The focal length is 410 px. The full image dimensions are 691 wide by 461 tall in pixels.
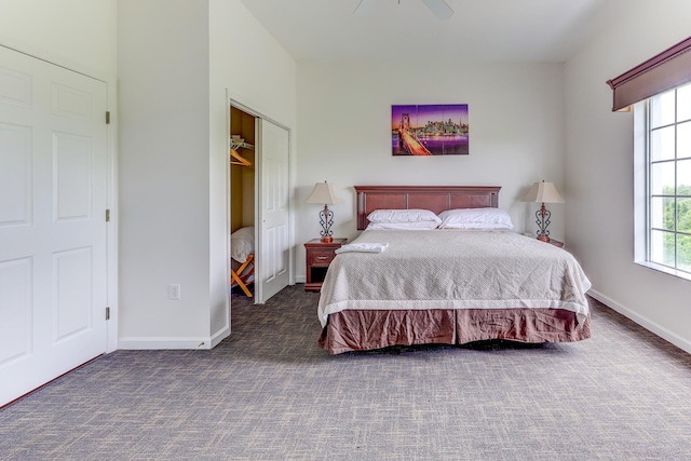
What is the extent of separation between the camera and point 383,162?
5301mm

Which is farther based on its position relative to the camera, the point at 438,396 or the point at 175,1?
the point at 175,1

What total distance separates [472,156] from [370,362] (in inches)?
133

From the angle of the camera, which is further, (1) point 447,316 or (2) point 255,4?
(2) point 255,4

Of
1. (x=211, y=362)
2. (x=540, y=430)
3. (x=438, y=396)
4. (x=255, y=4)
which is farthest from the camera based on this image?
(x=255, y=4)

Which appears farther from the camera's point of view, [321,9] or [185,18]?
[321,9]

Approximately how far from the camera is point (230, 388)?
7.98 feet

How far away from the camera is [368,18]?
3912mm

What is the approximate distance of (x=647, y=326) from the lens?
11.1 ft

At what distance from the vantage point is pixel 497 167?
205 inches

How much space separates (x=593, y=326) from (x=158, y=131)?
386 centimetres

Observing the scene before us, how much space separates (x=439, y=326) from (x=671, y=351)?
1.67 metres

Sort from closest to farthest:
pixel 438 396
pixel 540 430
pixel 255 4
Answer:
pixel 540 430
pixel 438 396
pixel 255 4

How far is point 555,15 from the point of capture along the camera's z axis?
379 centimetres

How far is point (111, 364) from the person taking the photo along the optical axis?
2795 mm

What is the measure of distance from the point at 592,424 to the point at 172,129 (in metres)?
3.18

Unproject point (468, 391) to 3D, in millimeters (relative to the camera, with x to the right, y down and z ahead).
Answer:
(707, 928, 2355)

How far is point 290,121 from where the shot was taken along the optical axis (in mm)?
5164

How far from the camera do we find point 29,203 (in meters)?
2.39

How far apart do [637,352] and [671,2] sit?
258 cm

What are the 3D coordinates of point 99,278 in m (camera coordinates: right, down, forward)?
(-1.76, 0.34, 2.92)

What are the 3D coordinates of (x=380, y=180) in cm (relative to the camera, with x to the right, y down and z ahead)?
(46, -65, 531)

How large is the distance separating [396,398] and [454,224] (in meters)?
2.86
